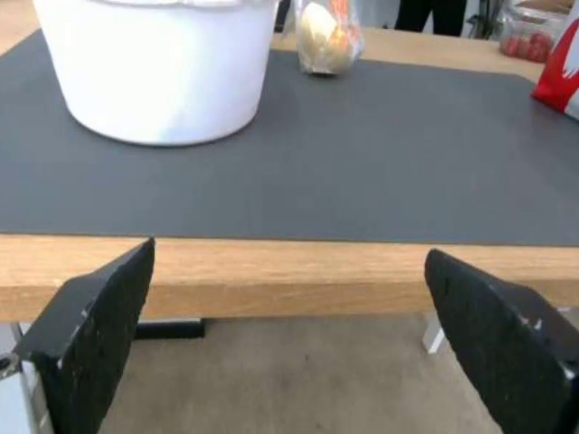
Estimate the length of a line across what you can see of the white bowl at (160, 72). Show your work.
Actual size: about 17.5 cm
Edges: (56, 72), (264, 72)
Apparent size = 264 - 56 = 208 px
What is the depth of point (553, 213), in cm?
29.8
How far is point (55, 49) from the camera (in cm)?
27.1
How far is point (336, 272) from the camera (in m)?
0.226
